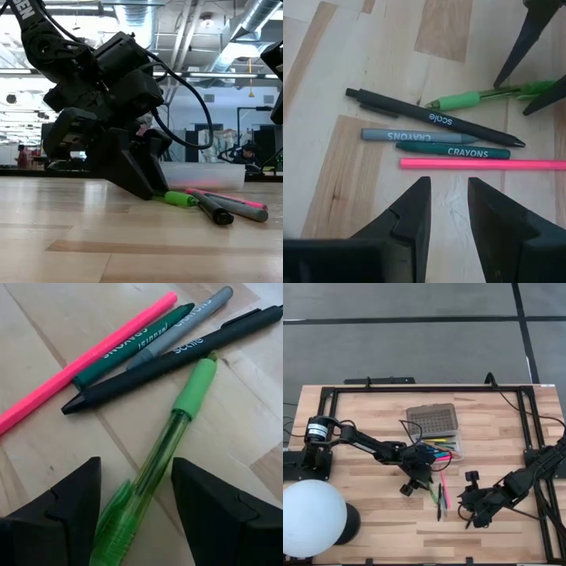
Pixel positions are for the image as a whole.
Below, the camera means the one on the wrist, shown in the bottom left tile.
Input: Along the line the hand is pointing, how far ahead of the fingertips does the green pen @ 165,453 lie?
Output: 0.5 centimeters
Input: sideways and vertical correction to aim the gripper at the green pen @ 165,453?
Output: right by 1.2 centimeters and up by 0.6 centimeters
